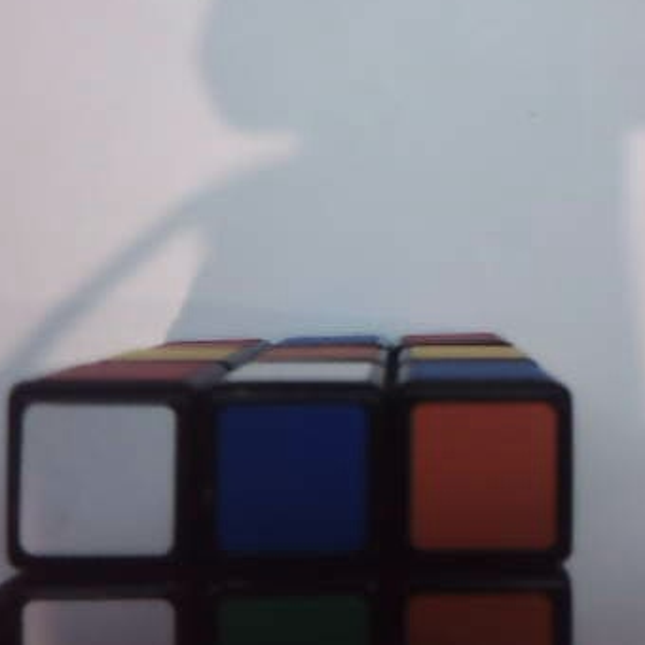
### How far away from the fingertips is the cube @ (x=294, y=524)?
approx. 0.018 metres

